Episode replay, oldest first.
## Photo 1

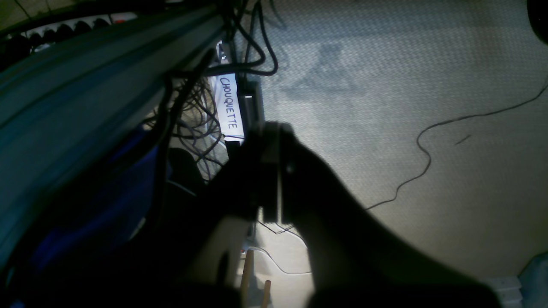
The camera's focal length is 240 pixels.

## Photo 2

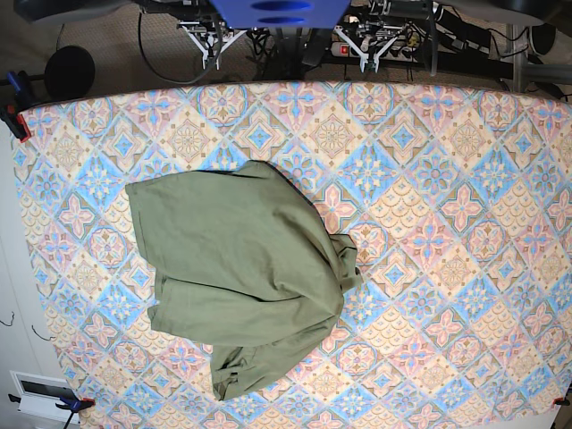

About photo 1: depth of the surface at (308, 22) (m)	0.484
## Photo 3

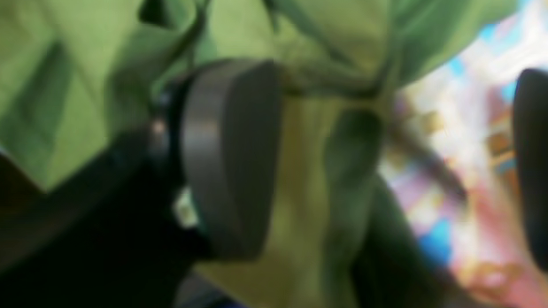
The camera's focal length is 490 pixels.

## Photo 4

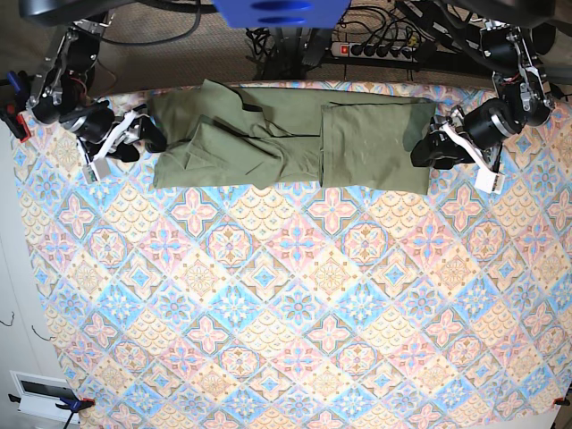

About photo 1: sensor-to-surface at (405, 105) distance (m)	0.574
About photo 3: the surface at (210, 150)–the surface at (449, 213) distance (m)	0.105
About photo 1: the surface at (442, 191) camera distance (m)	0.726
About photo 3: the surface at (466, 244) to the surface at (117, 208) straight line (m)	0.120
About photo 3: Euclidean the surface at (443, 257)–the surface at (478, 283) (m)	0.014
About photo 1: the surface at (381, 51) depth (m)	0.507
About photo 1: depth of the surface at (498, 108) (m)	0.566
